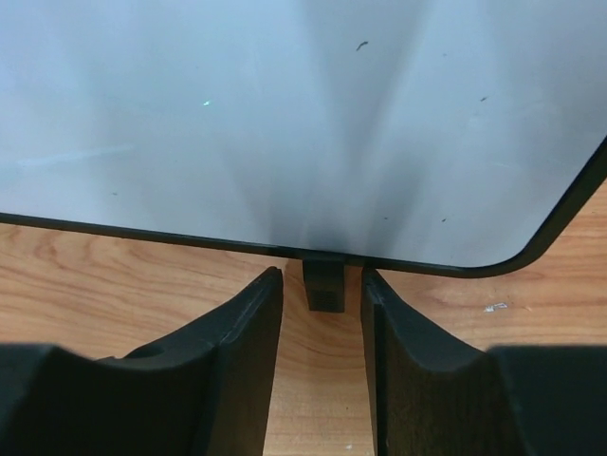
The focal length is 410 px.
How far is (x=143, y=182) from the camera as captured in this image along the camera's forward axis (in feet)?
0.38

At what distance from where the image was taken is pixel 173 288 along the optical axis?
0.557 ft

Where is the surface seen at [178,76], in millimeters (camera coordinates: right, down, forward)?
(-25, -30, 83)

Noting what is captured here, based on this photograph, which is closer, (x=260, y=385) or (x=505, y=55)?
(x=505, y=55)

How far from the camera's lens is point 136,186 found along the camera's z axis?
11.7 centimetres

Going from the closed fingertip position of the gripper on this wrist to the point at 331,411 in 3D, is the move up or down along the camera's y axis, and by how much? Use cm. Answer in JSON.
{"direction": "down", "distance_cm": 5.4}

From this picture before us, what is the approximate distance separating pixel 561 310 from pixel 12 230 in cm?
22.5

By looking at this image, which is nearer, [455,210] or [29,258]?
[455,210]

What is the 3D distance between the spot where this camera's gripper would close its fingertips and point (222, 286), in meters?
0.04

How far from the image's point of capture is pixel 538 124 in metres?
0.08

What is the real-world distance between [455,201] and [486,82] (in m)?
0.03

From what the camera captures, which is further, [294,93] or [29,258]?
[29,258]

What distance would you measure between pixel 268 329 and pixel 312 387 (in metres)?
0.05

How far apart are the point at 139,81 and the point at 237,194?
3.7 cm

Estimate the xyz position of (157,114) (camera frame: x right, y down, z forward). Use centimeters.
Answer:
(-3.2, -2.5, 9.3)

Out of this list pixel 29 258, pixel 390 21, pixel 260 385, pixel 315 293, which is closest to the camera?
pixel 390 21

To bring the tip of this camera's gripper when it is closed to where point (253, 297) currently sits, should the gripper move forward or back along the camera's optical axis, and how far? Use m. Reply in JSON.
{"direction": "back", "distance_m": 0.035}

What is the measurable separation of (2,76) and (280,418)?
0.14 metres

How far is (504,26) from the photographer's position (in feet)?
0.20

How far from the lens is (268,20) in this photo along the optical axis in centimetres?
7.0

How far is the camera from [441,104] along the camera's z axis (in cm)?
7.7

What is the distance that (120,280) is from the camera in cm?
17.2

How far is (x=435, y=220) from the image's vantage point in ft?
0.35

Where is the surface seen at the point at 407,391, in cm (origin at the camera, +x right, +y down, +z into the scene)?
(1.6, 2.5, 6.0)

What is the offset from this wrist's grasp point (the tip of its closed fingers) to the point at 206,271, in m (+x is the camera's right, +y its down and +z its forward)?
(-0.046, -0.001, 0.019)

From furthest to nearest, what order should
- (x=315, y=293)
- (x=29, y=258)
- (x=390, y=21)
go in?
1. (x=29, y=258)
2. (x=315, y=293)
3. (x=390, y=21)
